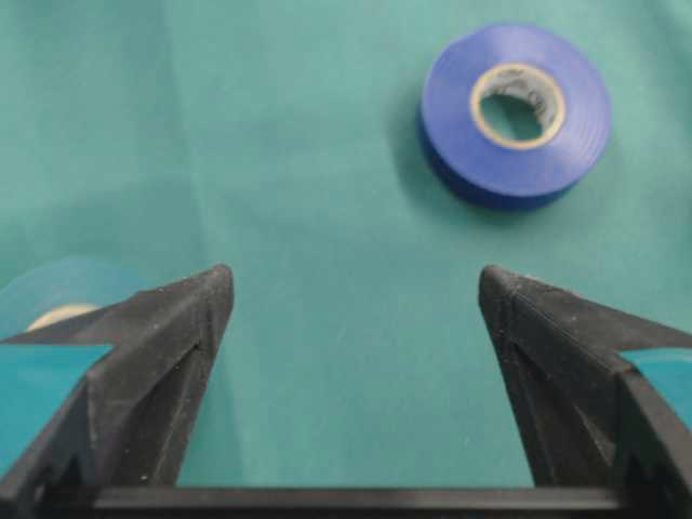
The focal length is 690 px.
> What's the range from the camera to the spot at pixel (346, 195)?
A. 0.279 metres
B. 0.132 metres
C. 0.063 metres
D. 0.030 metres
A
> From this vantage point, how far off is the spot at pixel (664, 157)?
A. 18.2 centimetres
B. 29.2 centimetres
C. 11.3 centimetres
B
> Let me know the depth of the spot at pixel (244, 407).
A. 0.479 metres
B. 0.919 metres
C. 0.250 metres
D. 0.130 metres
C
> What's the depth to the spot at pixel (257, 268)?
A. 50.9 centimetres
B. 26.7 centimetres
B
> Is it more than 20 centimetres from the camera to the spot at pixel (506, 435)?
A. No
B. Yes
B
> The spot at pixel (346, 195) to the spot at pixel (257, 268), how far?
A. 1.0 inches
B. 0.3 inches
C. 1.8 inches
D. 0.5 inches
C
